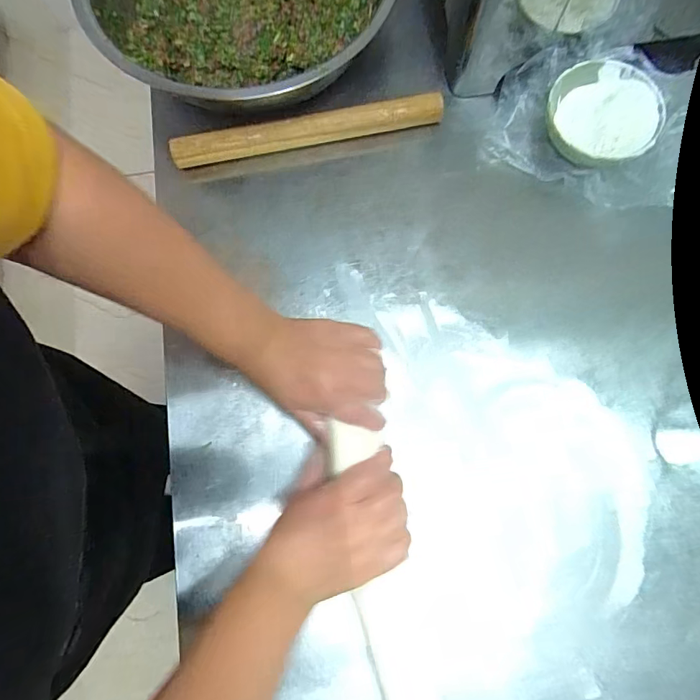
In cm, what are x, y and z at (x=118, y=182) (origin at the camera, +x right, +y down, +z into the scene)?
(-15.4, -11.1, 29.4)

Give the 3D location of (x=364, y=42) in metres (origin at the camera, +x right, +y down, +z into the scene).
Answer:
(0.014, -0.296, 0.426)

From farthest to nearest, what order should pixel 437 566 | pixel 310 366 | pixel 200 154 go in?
pixel 200 154, pixel 437 566, pixel 310 366

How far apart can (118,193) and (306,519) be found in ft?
0.885

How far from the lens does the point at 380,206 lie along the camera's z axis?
1.589 ft

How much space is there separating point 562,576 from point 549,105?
0.465 metres

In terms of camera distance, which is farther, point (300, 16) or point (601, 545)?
point (300, 16)

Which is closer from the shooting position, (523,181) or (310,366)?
(310,366)

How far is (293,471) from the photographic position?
43.1cm

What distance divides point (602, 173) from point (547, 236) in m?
0.085

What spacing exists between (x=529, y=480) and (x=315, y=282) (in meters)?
0.293

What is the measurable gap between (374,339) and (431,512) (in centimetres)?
18.3

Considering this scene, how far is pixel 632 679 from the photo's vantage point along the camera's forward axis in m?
0.382

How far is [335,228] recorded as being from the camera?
479 mm

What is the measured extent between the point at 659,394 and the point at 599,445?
7.9cm

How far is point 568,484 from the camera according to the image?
0.427 m

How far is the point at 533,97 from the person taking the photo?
0.478 m

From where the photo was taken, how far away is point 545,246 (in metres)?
0.479

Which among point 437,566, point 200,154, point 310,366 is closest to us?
point 310,366

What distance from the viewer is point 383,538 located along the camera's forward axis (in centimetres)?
35.2

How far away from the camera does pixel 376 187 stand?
0.489m

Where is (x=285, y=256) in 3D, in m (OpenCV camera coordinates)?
(-0.070, -0.101, 0.478)
